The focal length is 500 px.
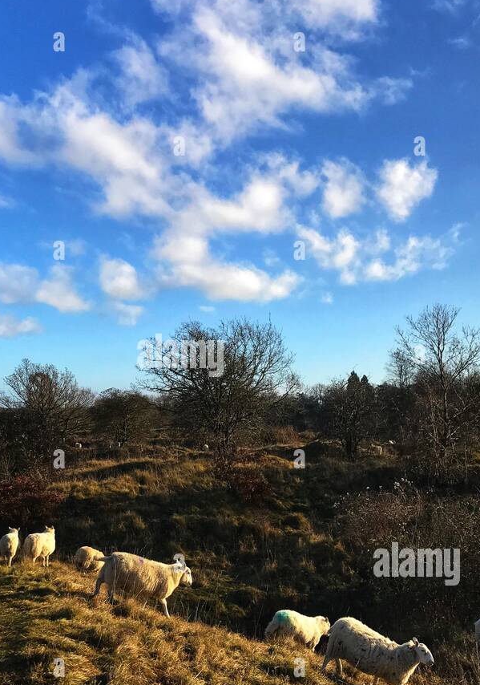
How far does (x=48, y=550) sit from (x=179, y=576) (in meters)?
4.99

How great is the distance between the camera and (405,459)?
1009 inches

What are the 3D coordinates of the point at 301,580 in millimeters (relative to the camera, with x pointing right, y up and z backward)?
(2029, -7985, -16333)

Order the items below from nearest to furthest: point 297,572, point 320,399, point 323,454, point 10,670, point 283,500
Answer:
point 10,670, point 297,572, point 283,500, point 323,454, point 320,399

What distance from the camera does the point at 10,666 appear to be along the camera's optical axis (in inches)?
249

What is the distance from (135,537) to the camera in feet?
61.6

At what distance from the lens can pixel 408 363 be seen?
34.0 meters

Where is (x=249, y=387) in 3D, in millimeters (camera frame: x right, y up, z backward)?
(441, -2620, -27965)

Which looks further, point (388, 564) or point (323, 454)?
point (323, 454)

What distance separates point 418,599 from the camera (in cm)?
1468

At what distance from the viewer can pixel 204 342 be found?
28.6 meters

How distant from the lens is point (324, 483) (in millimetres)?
23954

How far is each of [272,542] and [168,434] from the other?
29.9m

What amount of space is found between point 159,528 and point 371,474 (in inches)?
427

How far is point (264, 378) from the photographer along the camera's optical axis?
93.9 ft

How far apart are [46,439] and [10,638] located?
96.0ft

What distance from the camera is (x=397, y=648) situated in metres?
8.82

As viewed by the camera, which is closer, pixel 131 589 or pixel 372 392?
pixel 131 589

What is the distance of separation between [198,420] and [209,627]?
17.6 metres

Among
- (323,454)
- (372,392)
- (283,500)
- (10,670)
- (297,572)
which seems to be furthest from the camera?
(372,392)

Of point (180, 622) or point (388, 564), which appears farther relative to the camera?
point (388, 564)

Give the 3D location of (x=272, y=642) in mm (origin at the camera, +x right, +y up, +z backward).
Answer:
(691, -6366, -10162)

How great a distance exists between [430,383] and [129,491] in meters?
19.0
